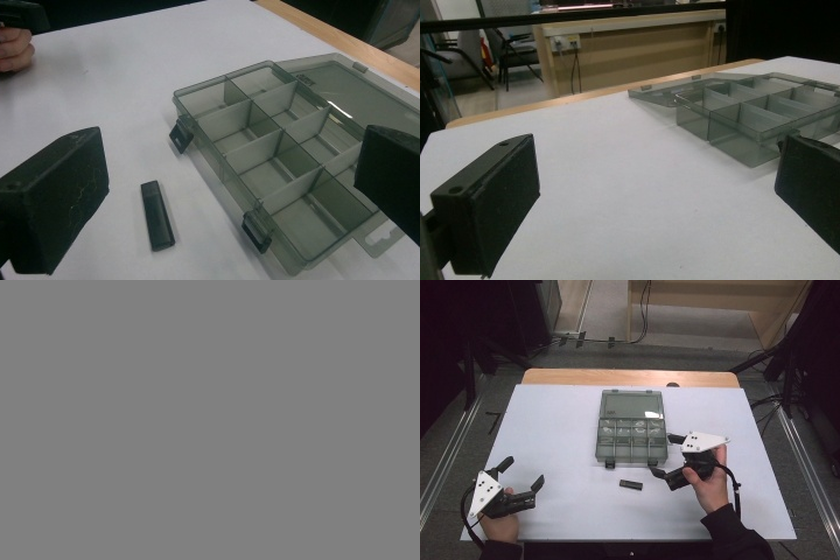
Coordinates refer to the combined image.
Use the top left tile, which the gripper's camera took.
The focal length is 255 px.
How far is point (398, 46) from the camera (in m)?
1.81
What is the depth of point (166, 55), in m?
0.39
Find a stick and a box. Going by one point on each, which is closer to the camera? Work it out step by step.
Stick: at (157, 214), depth ≈ 20.8 cm
Box: at (268, 152), depth ≈ 24.3 cm
Compare the depths: 20.8 < 24.3
Answer: stick
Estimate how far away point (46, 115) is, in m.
0.30
